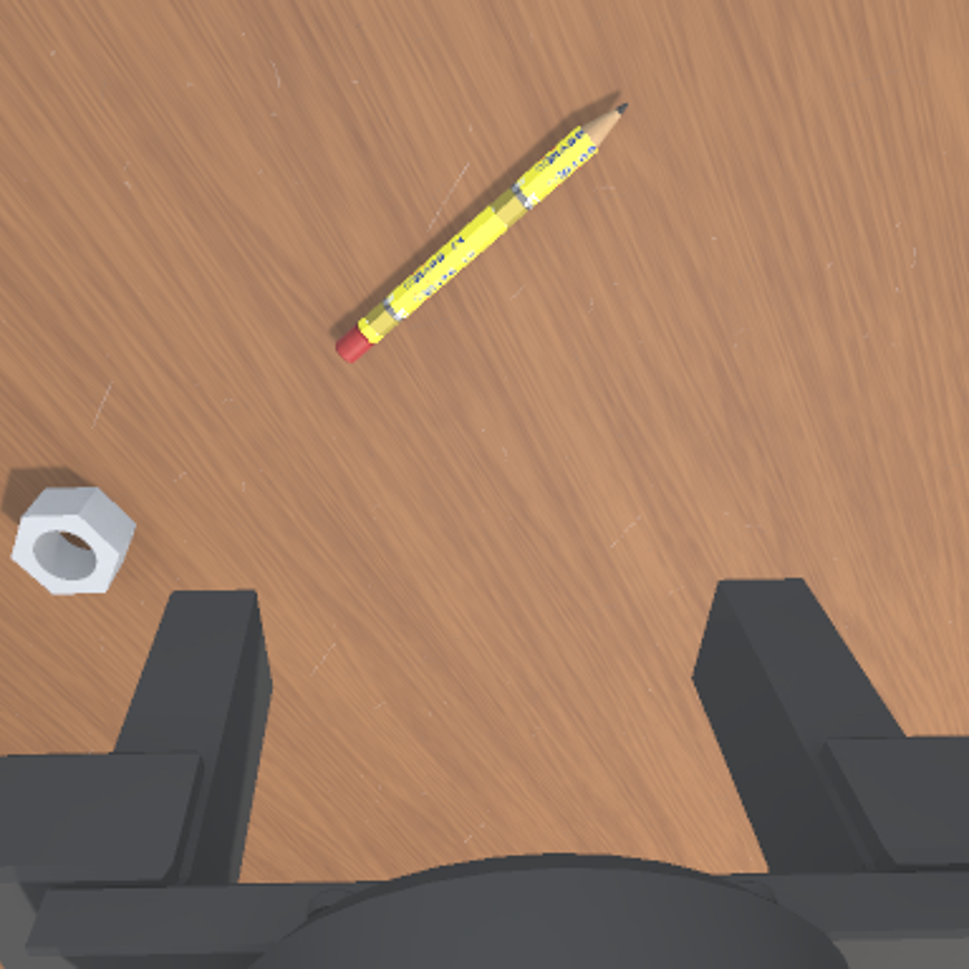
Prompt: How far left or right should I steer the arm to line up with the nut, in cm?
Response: Left by 15.3cm.

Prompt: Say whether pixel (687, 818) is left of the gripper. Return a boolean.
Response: False

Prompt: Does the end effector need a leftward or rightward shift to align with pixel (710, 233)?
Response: Right.

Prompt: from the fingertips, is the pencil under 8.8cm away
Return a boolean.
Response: False

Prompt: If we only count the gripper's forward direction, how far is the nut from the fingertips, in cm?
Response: Around 16.8cm.

